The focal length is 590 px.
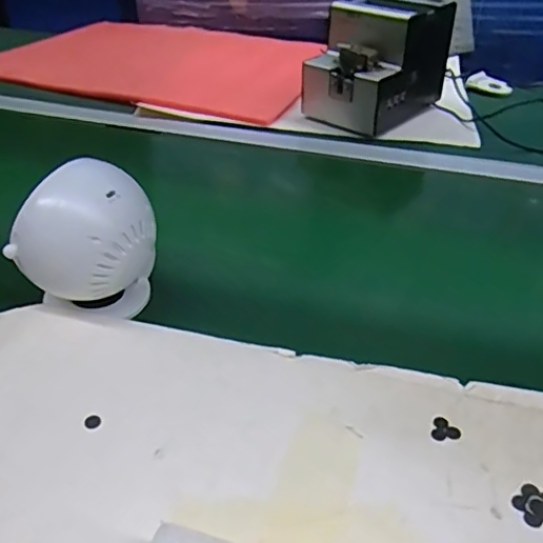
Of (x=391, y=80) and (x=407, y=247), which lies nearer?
(x=391, y=80)

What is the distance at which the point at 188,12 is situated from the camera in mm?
1167

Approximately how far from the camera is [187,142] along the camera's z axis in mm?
1237

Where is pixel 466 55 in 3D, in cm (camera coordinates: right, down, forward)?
(36.2, -40.1, 109.4)

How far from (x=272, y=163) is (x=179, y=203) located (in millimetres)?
233

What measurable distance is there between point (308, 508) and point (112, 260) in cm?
21.6

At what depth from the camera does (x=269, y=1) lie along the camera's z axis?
1.134 metres

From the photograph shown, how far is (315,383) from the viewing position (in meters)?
0.419

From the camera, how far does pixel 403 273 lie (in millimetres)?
1314

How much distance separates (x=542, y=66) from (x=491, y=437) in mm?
924

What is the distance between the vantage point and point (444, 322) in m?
1.322

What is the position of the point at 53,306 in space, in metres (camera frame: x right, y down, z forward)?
(-0.178, 0.029, 0.479)

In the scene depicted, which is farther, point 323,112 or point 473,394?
point 323,112

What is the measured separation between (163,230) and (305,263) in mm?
338

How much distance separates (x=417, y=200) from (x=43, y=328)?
947mm

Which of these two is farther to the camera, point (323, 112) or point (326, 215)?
point (326, 215)

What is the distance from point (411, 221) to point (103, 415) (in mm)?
990

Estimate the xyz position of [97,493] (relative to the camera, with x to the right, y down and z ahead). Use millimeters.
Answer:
(-103, 131, 349)

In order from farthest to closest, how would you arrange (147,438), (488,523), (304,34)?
(304,34)
(147,438)
(488,523)

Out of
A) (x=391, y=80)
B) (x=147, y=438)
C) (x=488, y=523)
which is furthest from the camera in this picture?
(x=391, y=80)

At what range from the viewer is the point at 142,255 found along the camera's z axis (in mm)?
454

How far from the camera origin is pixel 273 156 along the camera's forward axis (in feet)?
4.038

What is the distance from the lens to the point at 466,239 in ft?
4.134
